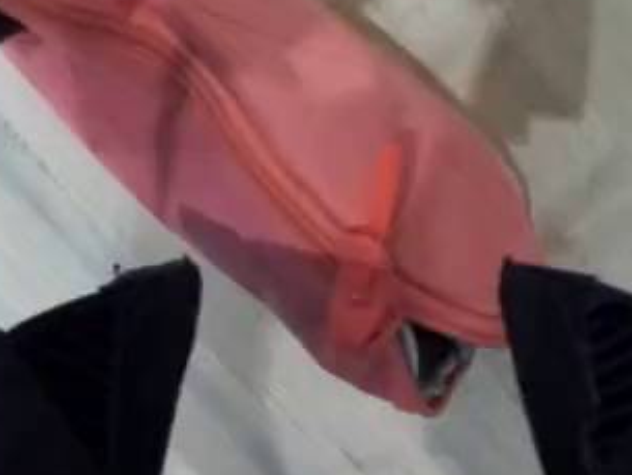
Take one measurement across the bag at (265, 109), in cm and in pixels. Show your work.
Physical size ≈ 8.6 cm
Opposite edges: (165, 220), (343, 24)
Size in the image = √((343 − 165)² + (220 − 24)²) = 265 px
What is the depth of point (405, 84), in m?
0.230
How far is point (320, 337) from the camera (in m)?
0.229
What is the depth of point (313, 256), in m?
0.208
